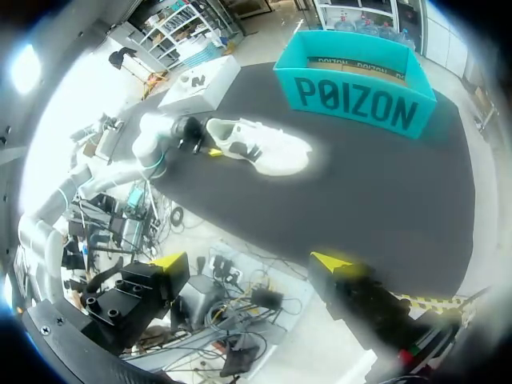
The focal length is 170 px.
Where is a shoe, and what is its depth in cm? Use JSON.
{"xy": [278, 154], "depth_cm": 36.4}
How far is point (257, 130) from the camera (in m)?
0.378
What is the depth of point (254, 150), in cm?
38.4
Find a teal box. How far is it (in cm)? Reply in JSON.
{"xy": [378, 102], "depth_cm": 25.9}
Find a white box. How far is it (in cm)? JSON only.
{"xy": [184, 99], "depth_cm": 58.9}
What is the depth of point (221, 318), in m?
0.897
